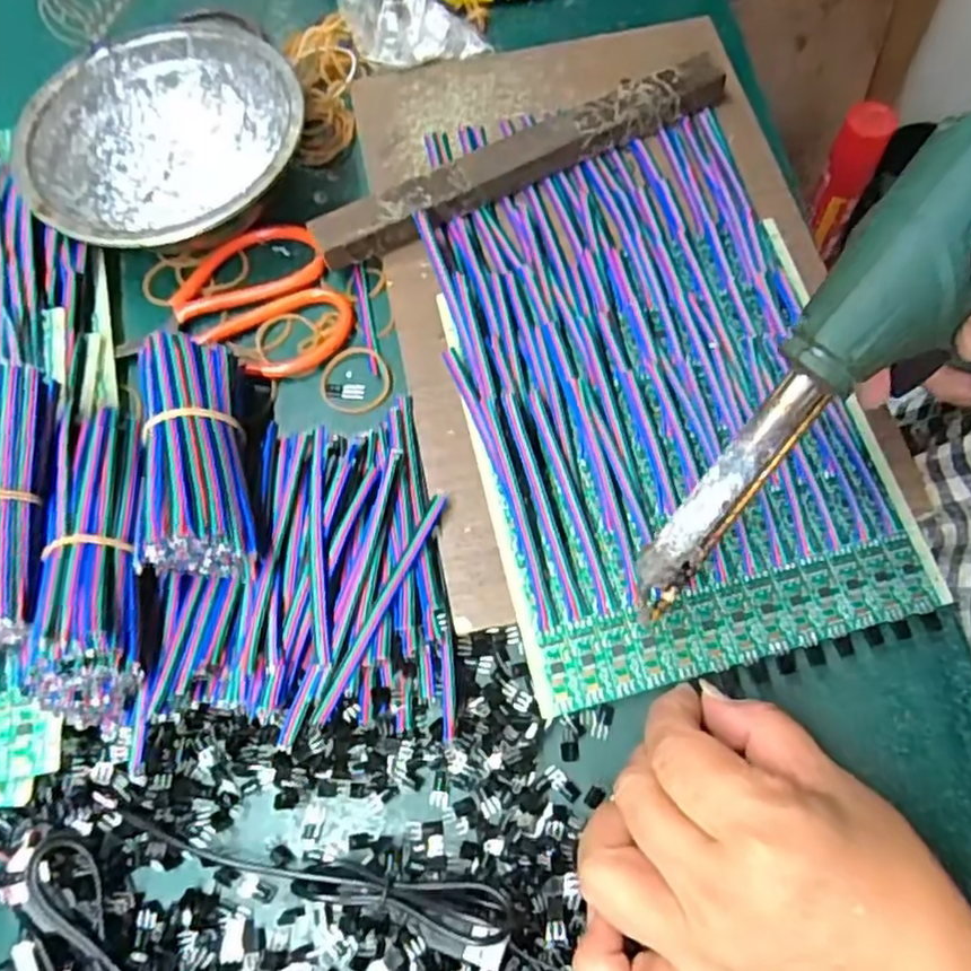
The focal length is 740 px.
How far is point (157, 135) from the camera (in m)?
0.335
